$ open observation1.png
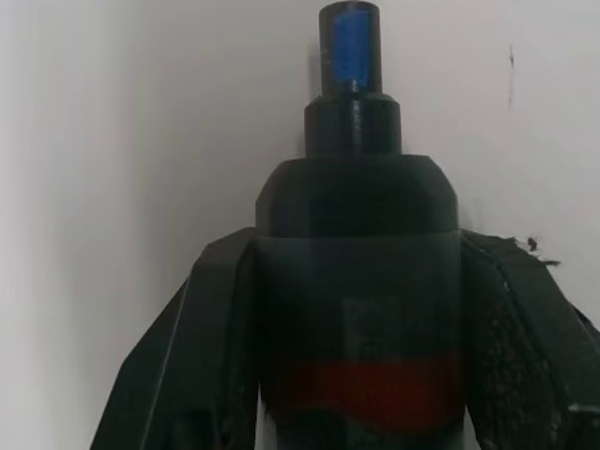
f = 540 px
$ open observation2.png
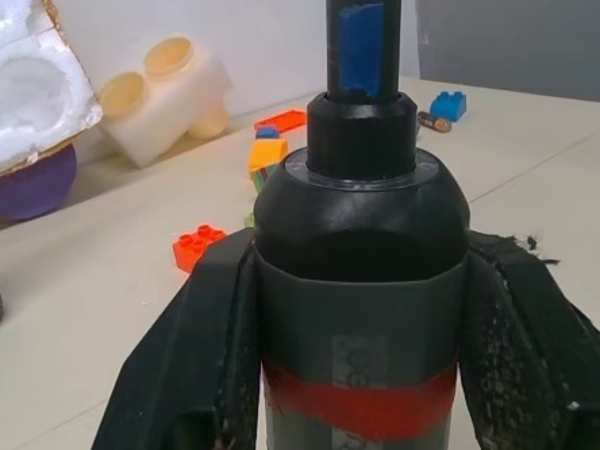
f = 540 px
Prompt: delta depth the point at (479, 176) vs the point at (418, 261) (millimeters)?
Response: 368 millimetres behind.

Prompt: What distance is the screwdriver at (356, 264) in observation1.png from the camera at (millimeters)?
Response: The camera is 77 millimetres from the screwdriver at (356, 264) in observation1.png.

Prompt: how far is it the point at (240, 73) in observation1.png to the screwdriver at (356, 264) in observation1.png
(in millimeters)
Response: I'd say 47 millimetres.

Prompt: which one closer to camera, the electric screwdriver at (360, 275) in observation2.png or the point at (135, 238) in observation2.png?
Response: The electric screwdriver at (360, 275) in observation2.png is the nearer one.

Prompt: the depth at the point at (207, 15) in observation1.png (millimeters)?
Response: Looks like 103 millimetres.

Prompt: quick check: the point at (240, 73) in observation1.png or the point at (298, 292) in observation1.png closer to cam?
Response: The point at (298, 292) in observation1.png, it seems.

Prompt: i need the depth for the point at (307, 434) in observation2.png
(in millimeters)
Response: It's about 88 millimetres away.

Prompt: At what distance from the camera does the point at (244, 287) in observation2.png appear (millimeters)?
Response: 77 millimetres from the camera.

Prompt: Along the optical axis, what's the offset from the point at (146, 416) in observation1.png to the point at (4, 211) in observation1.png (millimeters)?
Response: The point at (4, 211) in observation1.png sits 48 millimetres further back.

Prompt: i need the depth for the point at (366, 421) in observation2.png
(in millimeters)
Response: Around 83 millimetres.

